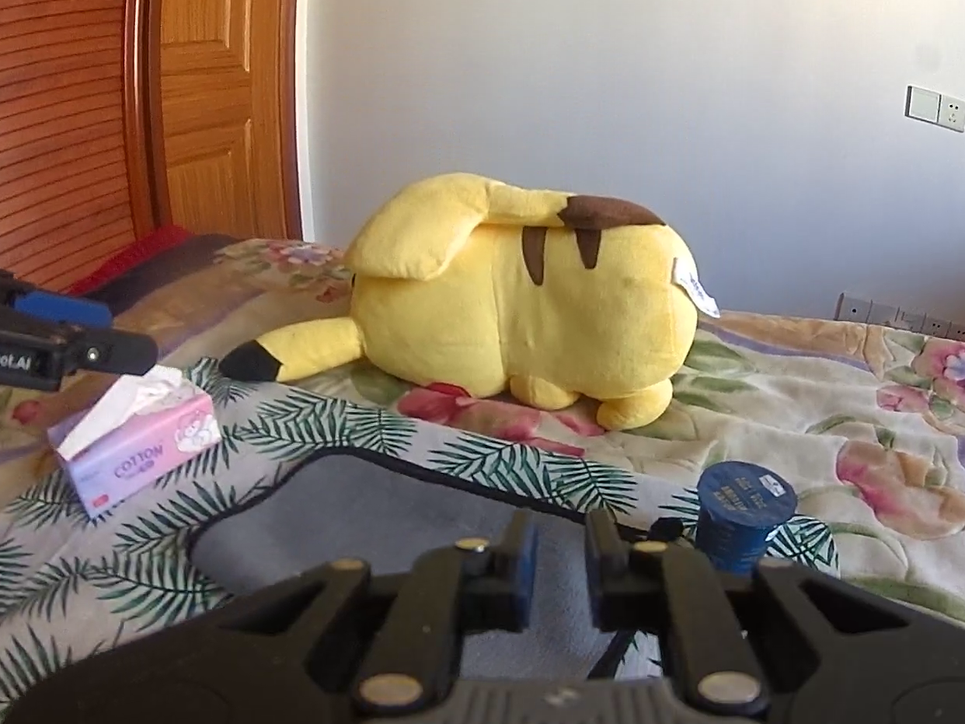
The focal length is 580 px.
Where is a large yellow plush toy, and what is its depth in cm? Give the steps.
Location: (489, 288)
Edges: (463, 387), (491, 180)
Apparent size = sqrt((491 - 463)^2 + (387 - 180)^2) = 209 px
Physical size ≈ 21.4 cm
Distance = focal length * physical size / apparent size = 580 * 21.4 / 209 = 59.4 cm
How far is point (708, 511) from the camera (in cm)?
34.6
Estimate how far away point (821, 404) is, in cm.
61.8
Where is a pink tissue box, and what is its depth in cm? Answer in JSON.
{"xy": [161, 438], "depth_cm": 39.1}
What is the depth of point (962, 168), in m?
1.119
